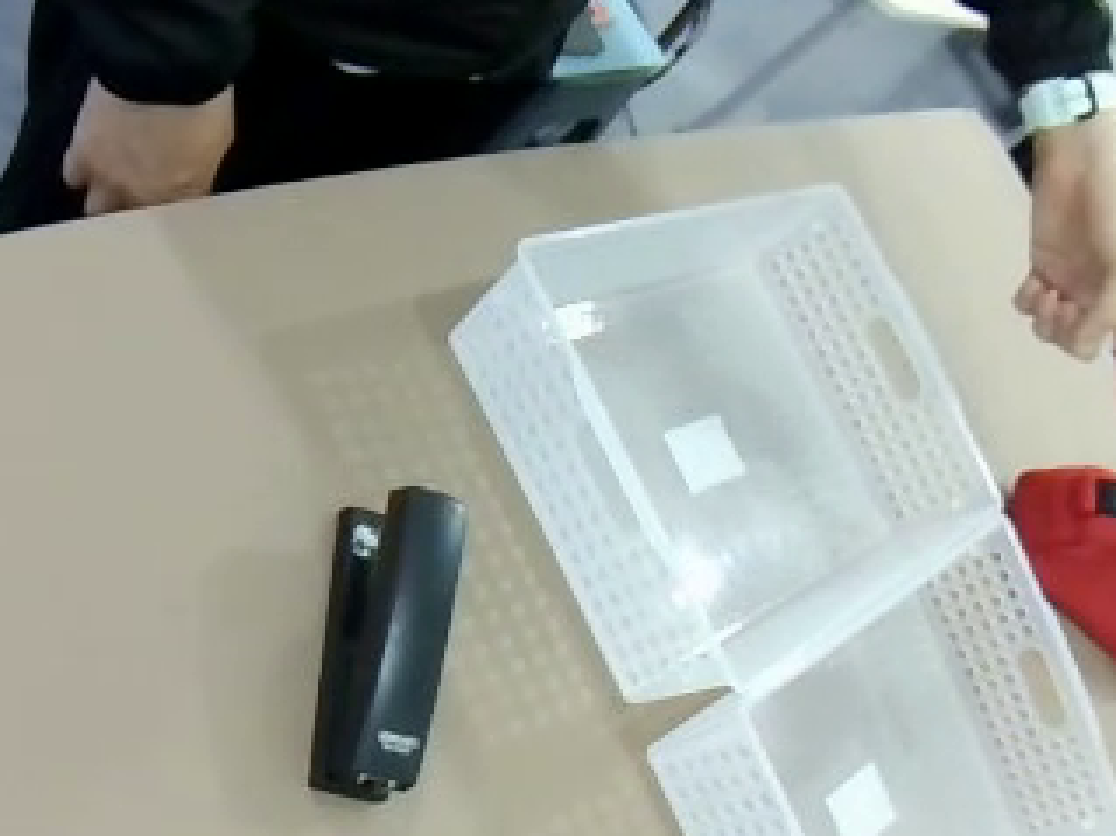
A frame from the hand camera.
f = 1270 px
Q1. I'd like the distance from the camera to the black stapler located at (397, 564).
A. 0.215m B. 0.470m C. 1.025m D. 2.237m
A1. B.

